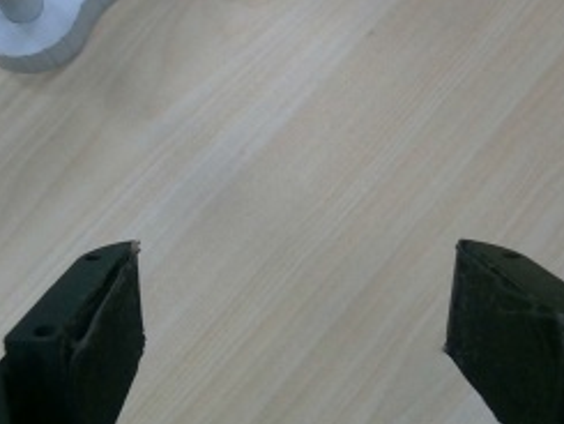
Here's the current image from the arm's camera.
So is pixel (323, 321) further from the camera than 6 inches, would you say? yes
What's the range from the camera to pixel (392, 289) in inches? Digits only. 9.2
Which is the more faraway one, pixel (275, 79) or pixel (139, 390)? pixel (275, 79)
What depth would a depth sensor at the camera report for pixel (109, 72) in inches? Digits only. 9.8
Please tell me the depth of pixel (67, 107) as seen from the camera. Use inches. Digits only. 9.6
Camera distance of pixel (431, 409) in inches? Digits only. 8.8
